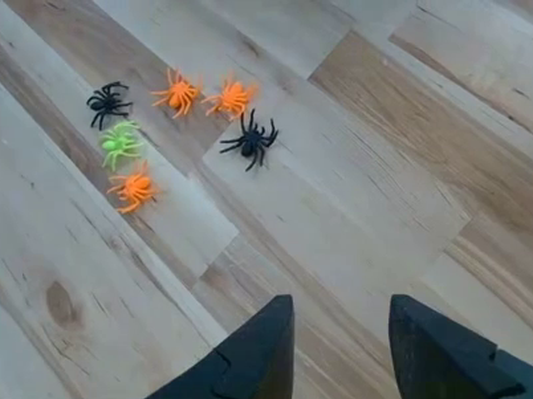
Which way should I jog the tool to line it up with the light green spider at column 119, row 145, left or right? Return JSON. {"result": "left"}
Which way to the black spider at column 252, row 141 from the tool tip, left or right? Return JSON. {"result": "left"}
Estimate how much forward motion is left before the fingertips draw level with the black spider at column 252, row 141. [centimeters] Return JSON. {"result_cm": 15.4}
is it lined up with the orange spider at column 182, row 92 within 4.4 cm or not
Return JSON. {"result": false}
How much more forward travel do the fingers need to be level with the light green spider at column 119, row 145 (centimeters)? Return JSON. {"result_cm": 17.8}
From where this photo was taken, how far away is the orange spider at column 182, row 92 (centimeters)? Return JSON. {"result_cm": 26.4}
